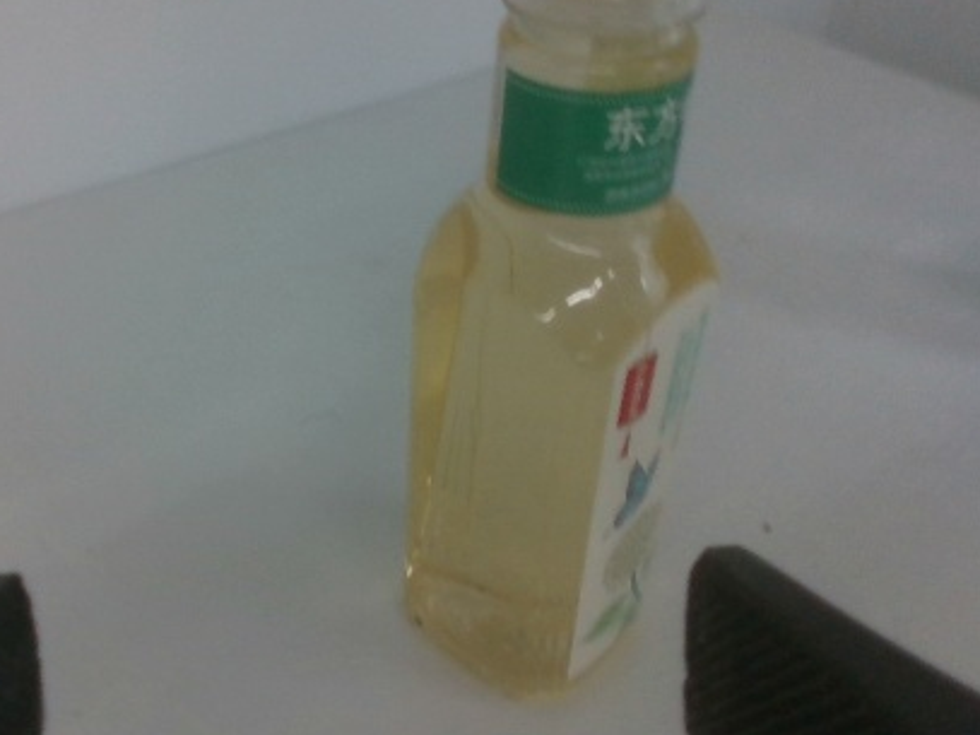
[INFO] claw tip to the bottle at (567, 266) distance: 130 mm.
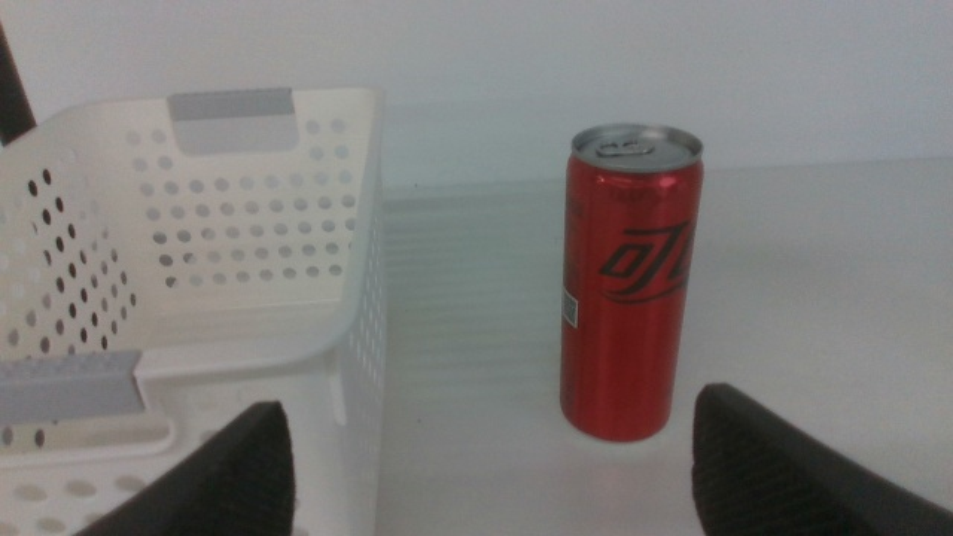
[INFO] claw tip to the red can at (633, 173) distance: 162 mm.
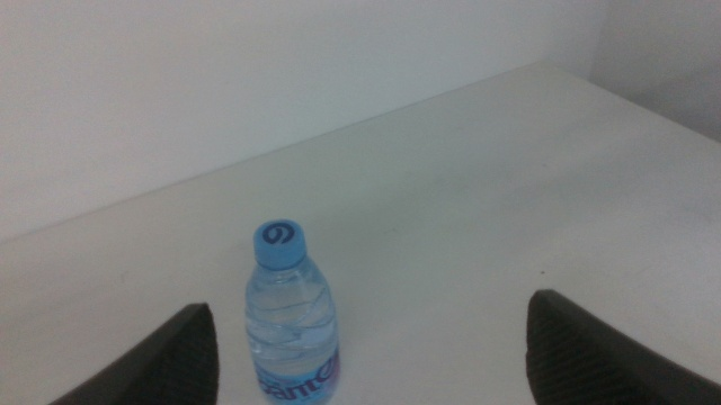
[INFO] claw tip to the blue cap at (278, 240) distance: 202 mm.
